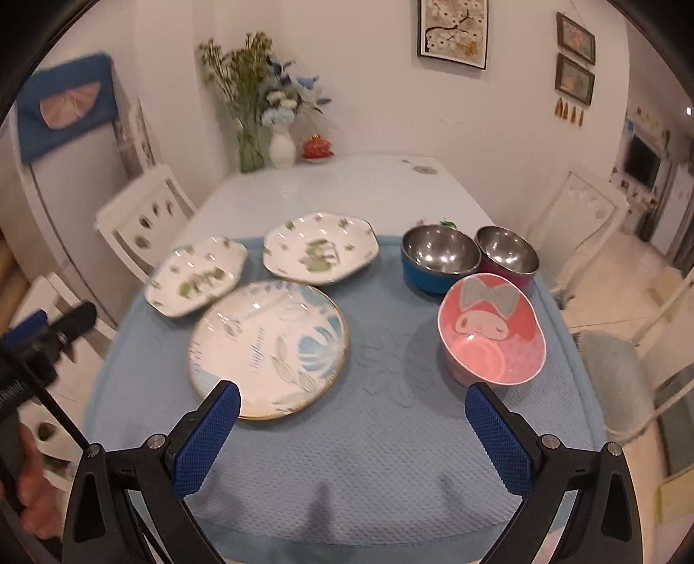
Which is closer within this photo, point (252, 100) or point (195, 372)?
point (195, 372)

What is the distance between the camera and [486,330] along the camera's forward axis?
309 mm

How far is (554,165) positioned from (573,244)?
1.311ft

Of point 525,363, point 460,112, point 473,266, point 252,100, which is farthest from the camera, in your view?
point 460,112

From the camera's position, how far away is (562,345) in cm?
31.3

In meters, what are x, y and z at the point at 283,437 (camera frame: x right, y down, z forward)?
(-0.066, 0.130, 0.238)

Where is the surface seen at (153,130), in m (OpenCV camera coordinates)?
(-0.625, -0.562, 0.535)

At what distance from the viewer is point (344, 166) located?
0.789 metres

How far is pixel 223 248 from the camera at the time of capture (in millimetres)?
415

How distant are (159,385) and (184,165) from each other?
73.8cm

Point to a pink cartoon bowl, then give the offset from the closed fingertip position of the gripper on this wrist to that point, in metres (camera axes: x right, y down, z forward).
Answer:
(492, 334), offset (0.182, -0.001, 0.176)

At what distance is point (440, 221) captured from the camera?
21.73 inches

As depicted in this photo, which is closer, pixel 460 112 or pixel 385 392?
pixel 385 392

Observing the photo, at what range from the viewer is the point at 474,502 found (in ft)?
0.616

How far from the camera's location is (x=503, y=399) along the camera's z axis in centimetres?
26.5

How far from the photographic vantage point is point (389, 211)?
57.1cm

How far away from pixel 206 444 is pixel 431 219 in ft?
1.912

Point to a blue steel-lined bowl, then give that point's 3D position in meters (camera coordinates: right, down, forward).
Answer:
[438, 258], at (0.137, -0.074, 0.393)

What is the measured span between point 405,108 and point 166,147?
0.810 meters
